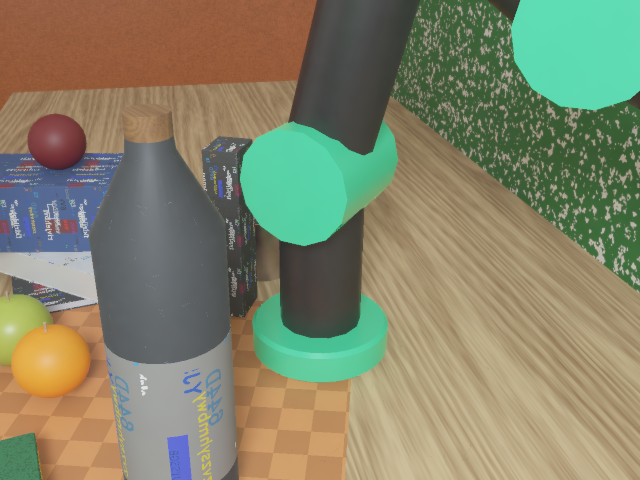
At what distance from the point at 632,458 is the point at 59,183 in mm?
657

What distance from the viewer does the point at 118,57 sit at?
303.3 centimetres

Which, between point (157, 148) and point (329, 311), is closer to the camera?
point (157, 148)

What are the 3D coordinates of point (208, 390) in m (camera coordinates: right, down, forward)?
(-0.076, 0.103, 0.487)

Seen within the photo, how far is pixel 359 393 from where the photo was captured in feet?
2.248

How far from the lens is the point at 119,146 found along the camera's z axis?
1.359 meters

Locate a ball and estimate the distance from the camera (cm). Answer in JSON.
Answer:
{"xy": [56, 141], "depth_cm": 82.1}

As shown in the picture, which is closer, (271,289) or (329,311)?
(329,311)

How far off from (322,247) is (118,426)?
0.248 m

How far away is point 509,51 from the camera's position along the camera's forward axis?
1.129m

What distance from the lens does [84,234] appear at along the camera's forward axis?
839mm

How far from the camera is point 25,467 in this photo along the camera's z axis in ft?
1.815

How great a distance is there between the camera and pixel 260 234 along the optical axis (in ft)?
2.774

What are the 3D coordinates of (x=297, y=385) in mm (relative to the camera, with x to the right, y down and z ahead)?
(-22, 142, 695)

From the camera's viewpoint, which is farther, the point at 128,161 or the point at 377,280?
the point at 377,280

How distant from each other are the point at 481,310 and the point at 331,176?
1.037 feet

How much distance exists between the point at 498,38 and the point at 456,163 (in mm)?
233

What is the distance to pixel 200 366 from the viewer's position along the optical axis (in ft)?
1.557
